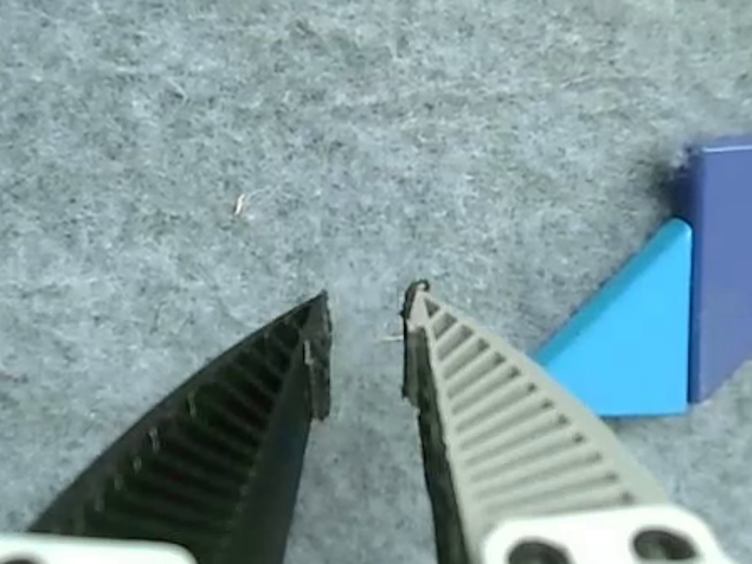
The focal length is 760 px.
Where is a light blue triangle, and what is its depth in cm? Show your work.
Location: (623, 342)
Opposite edges: (604, 285), (687, 369)
Span in pixels = √((687 - 604)² + (369 - 285)²) = 118 px
Actual span ≈ 2.0 cm
Distance = focal length × actual span / span in pixels = 760 × 2.0 / 118 = 12.9 cm
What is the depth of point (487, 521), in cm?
7.6
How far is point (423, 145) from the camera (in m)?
0.135
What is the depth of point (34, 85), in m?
0.134
